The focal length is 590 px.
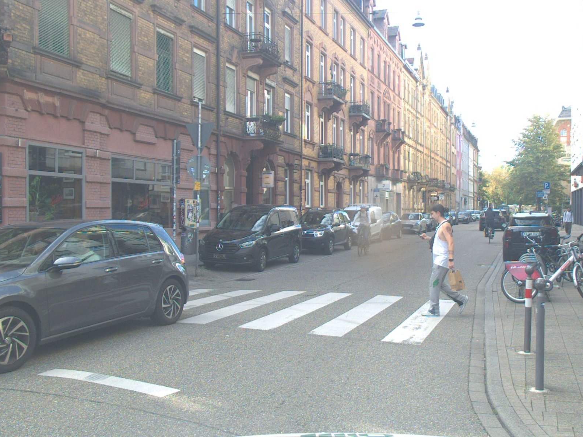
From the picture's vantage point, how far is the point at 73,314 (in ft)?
21.5

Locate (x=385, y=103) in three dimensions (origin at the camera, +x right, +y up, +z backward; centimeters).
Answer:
(839, 975, -5208)

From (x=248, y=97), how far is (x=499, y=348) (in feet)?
70.7

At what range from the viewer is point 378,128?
161 feet

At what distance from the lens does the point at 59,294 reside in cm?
628

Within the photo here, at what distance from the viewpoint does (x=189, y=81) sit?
22.0 meters

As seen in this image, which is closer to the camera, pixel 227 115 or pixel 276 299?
pixel 276 299

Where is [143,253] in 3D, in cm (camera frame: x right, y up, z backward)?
(-193, -43, -779)

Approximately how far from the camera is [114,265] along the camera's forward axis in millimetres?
6966

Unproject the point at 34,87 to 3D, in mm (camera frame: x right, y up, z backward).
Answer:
(-6413, 3122, -14968)

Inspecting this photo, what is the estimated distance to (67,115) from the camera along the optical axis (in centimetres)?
1617

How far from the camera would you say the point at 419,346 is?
692 cm

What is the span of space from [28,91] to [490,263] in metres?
14.3

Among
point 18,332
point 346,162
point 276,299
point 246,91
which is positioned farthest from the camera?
point 346,162

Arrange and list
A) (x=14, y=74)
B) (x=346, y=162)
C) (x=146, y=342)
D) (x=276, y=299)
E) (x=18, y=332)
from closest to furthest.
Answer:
(x=18, y=332) < (x=146, y=342) < (x=276, y=299) < (x=14, y=74) < (x=346, y=162)

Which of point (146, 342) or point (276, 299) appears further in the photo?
point (276, 299)

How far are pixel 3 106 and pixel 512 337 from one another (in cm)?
1253

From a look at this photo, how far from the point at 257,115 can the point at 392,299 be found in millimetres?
17974

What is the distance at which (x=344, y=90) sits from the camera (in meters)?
36.8

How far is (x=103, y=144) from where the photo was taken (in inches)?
696

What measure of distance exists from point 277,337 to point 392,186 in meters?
47.8

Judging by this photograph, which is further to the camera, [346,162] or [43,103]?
[346,162]

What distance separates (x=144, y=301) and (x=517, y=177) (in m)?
70.4
